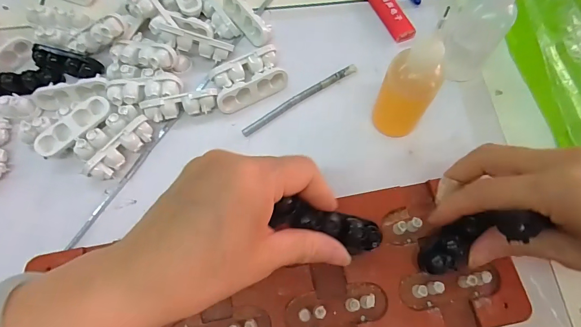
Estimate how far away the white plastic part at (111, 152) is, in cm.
27.2
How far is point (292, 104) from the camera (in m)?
0.292
